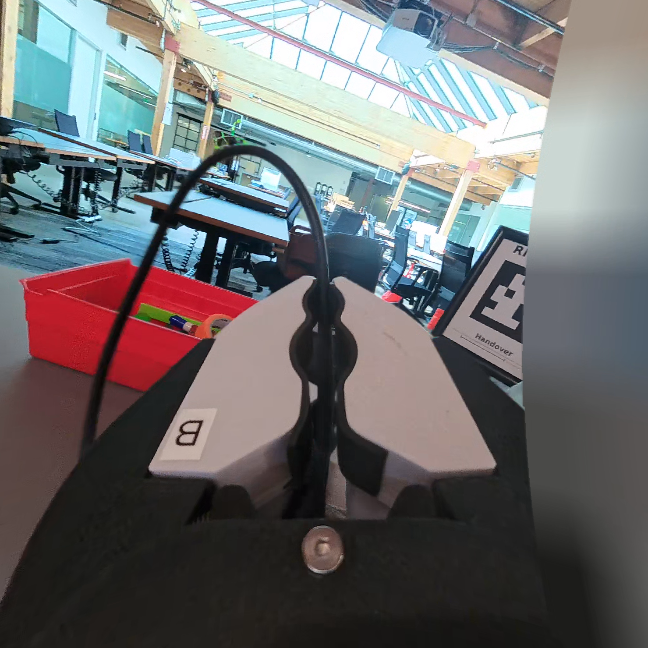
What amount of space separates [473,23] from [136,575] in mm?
4841

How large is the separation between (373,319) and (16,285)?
762 mm

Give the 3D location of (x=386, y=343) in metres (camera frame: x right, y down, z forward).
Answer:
(0.017, 0.005, 0.093)

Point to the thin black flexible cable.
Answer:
(308, 204)

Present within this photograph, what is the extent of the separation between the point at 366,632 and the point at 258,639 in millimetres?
13

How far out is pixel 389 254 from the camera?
4.702m

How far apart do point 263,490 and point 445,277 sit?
9.324 ft

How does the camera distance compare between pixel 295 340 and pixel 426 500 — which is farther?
pixel 295 340

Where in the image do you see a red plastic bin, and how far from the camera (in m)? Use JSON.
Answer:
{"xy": [88, 323], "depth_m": 0.426}

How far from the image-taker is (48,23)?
15.628 ft

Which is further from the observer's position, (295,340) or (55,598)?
(295,340)

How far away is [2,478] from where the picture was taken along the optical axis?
0.306 metres

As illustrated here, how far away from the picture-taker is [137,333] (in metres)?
0.424

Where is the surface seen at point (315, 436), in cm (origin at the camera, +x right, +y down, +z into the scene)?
(-0.3, 4.1, 13.4)

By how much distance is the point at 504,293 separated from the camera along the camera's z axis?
764mm

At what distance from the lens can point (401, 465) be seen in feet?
0.216

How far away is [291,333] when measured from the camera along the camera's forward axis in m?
0.097

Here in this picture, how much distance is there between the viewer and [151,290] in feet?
2.035
